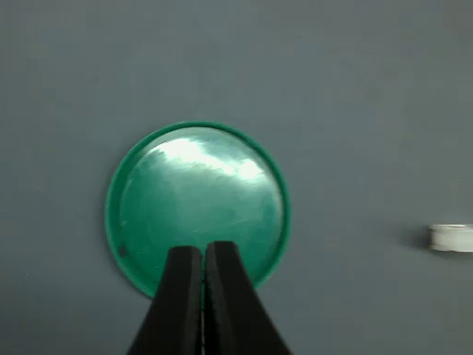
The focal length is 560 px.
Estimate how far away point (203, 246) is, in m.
0.270
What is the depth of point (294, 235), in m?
0.277
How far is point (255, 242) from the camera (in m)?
0.272
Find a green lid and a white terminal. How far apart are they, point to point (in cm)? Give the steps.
Green lid: at (197, 183), depth ≈ 27.4 cm
White terminal: at (449, 238), depth ≈ 26.6 cm
Gap in the image plane ≈ 12.0 cm
Depth gap = 27.4 − 26.6 = 0.8 cm
Total distance = √(gap in the image plane² + depth gap²) = √(12.0² + 0.8²) = 12.0 cm
